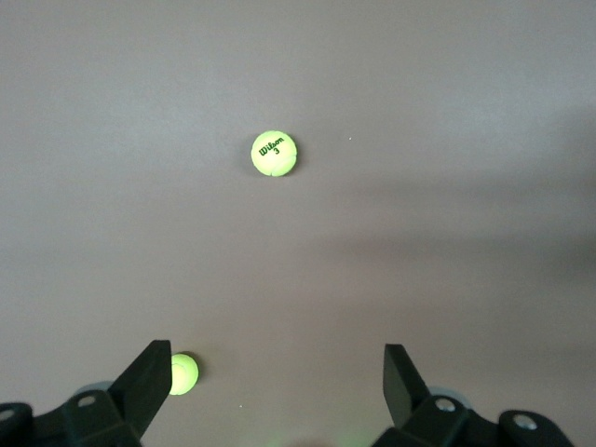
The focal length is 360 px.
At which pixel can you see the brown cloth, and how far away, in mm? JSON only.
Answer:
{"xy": [276, 358], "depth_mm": 662}

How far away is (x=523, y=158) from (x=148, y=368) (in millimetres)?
638

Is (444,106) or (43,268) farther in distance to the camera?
(43,268)

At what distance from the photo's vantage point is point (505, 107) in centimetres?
56.7

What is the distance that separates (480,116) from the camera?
22.46 inches

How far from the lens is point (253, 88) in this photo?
0.565 meters

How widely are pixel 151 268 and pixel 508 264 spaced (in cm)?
62.1

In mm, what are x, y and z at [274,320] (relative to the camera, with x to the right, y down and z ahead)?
(-48, 167, 647)

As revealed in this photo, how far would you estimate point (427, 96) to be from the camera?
1.853 feet

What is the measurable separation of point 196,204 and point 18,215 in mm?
310

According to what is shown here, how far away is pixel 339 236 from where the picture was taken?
613mm

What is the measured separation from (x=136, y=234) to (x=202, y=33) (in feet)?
1.121

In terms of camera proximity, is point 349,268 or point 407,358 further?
point 349,268

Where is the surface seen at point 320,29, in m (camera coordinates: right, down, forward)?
(0.030, -0.302, 0.546)

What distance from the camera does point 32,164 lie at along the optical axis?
59.4 centimetres

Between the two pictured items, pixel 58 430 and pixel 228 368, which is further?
pixel 228 368

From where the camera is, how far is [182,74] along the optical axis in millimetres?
562

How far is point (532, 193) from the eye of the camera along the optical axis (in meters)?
0.594
